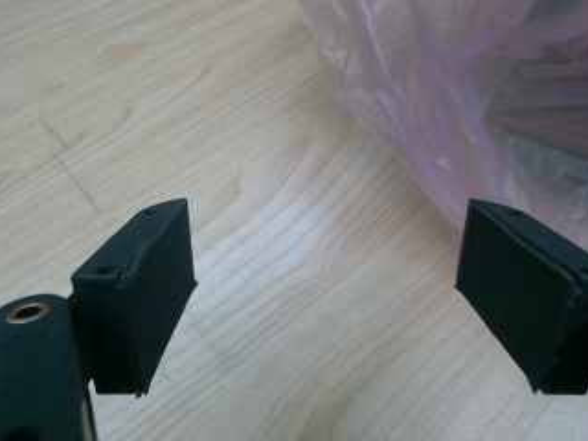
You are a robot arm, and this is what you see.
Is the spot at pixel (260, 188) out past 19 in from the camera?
nope
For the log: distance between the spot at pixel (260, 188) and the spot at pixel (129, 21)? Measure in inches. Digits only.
8.4
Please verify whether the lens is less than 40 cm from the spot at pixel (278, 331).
yep
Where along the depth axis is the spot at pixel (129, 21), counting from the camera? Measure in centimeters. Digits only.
32.2
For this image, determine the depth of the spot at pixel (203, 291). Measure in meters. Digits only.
0.183
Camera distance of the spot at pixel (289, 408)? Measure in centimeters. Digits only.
15.4
